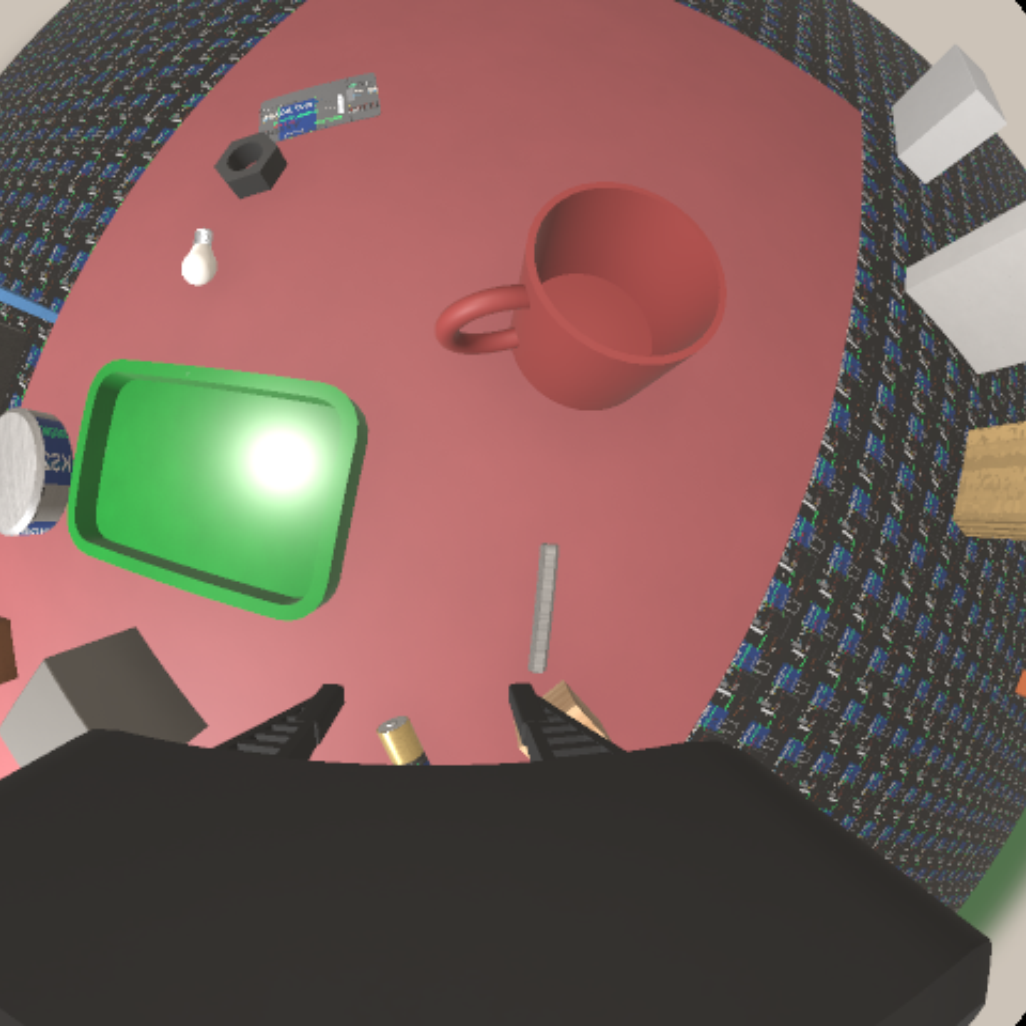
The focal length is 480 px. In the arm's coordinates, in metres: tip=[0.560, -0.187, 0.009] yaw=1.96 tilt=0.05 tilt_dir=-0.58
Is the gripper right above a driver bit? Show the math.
Driver bit: at (543, 608)
Spot straight below the gripper: (441, 633)
Offset right in the picture ~ 0.051 m
Offset up in the picture ~ 0.014 m
Picture right, in the arm's axes = (cos(yaw), sin(yaw)) = (cos(1.96), sin(1.96)) = (-0.379, 0.925)
Picture up, in the arm's axes = (-sin(yaw), cos(yaw)) = (-0.925, -0.379)
Move = offset right * picture right + offset up * picture up = 0.051 * (-0.379, 0.925) + 0.014 * (-0.925, -0.379) = (-0.032, 0.042) m
Target = tip + move = (0.560, -0.187) + (-0.032, 0.042) = (0.528, -0.145) m
Distance to move = sqrt((-0.032)**2 + 0.042**2) = 0.053 m
Lined up (within 0.02 m)? 0.053 >= 0.02, so no
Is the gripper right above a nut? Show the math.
Nut: at (244, 157)
Spot straight below the gripper: (441, 633)
Offset right in the picture ~ -0.122 m
Offset up in the picture ~ 0.295 m
Picture right, in the arm's axes = (cos(yaw), sin(yaw)) = (cos(1.96), sin(1.96)) = (-0.379, 0.925)
Picture up, in the arm's axes = (-sin(yaw), cos(yaw)) = (-0.925, -0.379)
Move = offset right * picture right + offset up * picture up = -0.122 * (-0.379, 0.925) + 0.295 * (-0.925, -0.379) = (-0.227, -0.225) m
Target = tip + move = (0.560, -0.187) + (-0.227, -0.225) = (0.333, -0.412) m
Distance to move = sqrt((-0.227)**2 + (-0.225)**2) = 0.320 m
Lined up (within 0.02 m)? 0.320 >= 0.02, so no
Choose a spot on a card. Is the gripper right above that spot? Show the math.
Card: at (319, 107)
Spot straight below the gripper: (441, 633)
Offset right in the picture ~ -0.077 m
Offset up in the picture ~ 0.341 m
Picture right, in the arm's axes = (cos(yaw), sin(yaw)) = (cos(1.96), sin(1.96)) = (-0.379, 0.925)
Picture up, in the arm's axes = (-sin(yaw), cos(yaw)) = (-0.925, -0.379)
Move = offset right * picture right + offset up * picture up = -0.077 * (-0.379, 0.925) + 0.341 * (-0.925, -0.379) = (-0.286, -0.200) m
Target = tip + move = (0.560, -0.187) + (-0.286, -0.200) = (0.274, -0.387) m
Distance to move = sqrt((-0.286)**2 + (-0.200)**2) = 0.349 m
Lined up (within 0.02 m)? 0.349 >= 0.02, so no
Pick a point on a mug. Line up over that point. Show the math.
Mug: at (608, 291)
Spot straight below the gripper: (441, 633)
Offset right in the picture ~ 0.093 m
Offset up in the picture ~ 0.176 m
Picture right, in the arm's axes = (cos(yaw), sin(yaw)) = (cos(1.96), sin(1.96)) = (-0.379, 0.925)
Picture up, in the arm's axes = (-sin(yaw), cos(yaw)) = (-0.925, -0.379)
Move = offset right * picture right + offset up * picture up = 0.093 * (-0.379, 0.925) + 0.176 * (-0.925, -0.379) = (-0.198, 0.019) m
Target = tip + move = (0.560, -0.187) + (-0.198, 0.019) = (0.362, -0.168) m
Distance to move = sqrt((-0.198)**2 + 0.019**2) = 0.199 m
Lined up already (within 0.02 m)? 0.199 >= 0.02, so no
